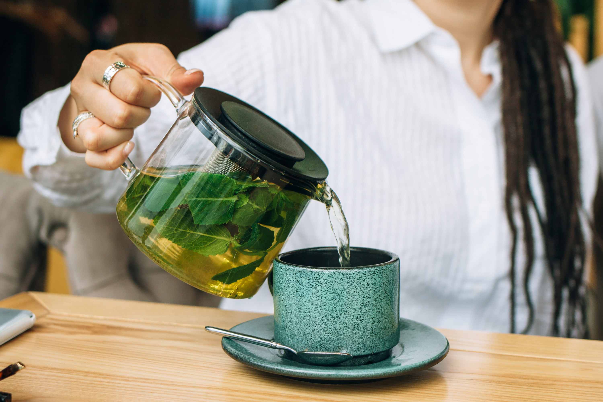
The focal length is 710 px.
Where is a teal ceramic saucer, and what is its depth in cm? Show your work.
Position in the image: (399, 362)
Opposite edges: (222, 348), (444, 355)
Size in pixels = √((444 - 222)² + (355 - 348)²) = 222 px
Physical size ≈ 15.0 cm
Distance = focal length × physical size / size in pixels = 710 × 15.0 / 222 = 48.0 cm
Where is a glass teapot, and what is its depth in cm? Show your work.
Position in the image: (219, 193)
Opposite edges: (183, 280), (252, 107)
Size in pixels = √((252 - 183)² + (280 - 107)²) = 186 px
Physical size ≈ 12.4 cm
Distance = focal length × physical size / size in pixels = 710 × 12.4 / 186 = 47.3 cm
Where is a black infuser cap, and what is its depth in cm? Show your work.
Position in the image: (260, 134)
Opposite edges: (195, 91), (326, 177)
Size in pixels = √((326 - 195)² + (177 - 91)²) = 157 px
Physical size ≈ 10.4 cm
Distance = focal length × physical size / size in pixels = 710 × 10.4 / 157 = 47.0 cm
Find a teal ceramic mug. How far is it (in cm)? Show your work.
Position in the image: (337, 302)
Opposite edges: (272, 289), (398, 313)
Size in pixels = √((398 - 272)² + (313 - 289)²) = 128 px
Physical size ≈ 8.4 cm
Distance = focal length × physical size / size in pixels = 710 × 8.4 / 128 = 46.6 cm
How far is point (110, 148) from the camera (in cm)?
57.0
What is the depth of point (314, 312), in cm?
46.1
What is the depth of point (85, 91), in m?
0.575
